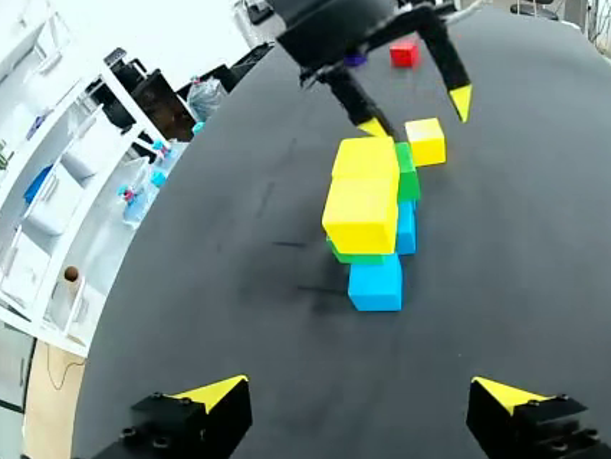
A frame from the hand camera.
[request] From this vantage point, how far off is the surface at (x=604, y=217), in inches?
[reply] about 6 inches
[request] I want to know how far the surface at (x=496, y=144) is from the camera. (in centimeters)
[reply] about 24 centimeters
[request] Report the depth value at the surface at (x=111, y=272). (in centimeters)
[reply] about 140 centimeters
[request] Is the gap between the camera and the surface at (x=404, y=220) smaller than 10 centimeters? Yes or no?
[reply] no
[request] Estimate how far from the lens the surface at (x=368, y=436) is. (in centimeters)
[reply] about 15 centimeters
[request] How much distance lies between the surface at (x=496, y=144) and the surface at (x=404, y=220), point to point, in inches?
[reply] about 6 inches
